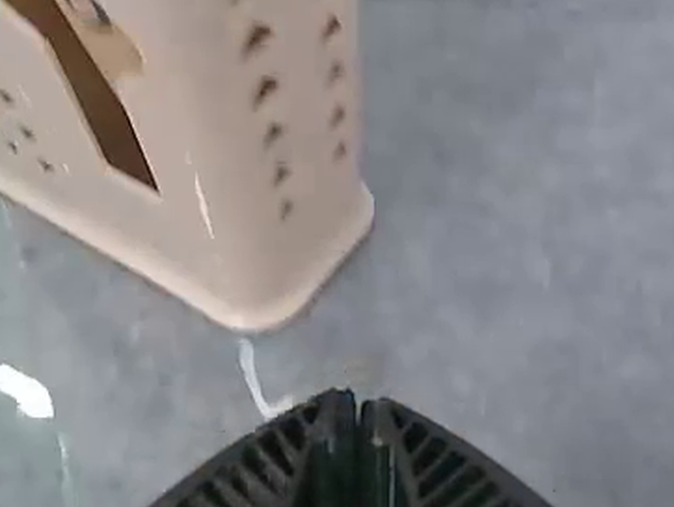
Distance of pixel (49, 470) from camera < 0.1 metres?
nope
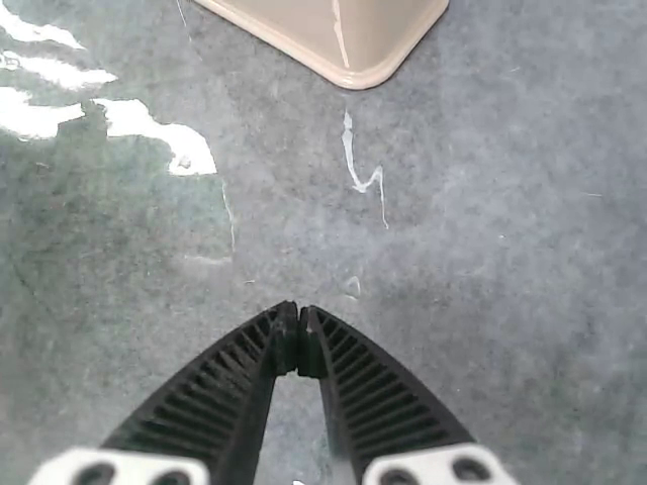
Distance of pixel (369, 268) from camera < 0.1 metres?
nope
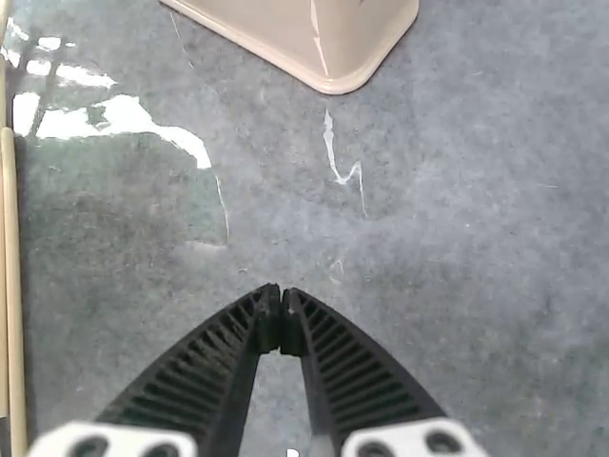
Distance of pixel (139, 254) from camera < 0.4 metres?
yep
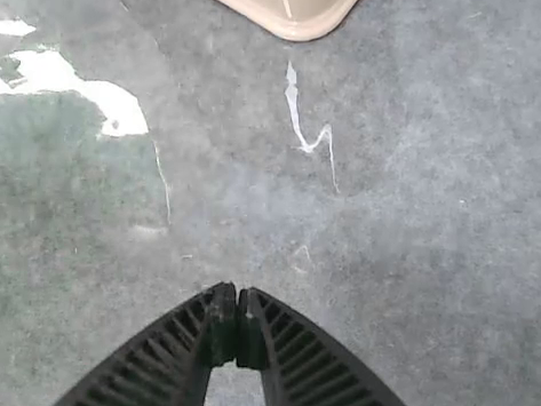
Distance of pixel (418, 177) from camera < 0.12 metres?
nope
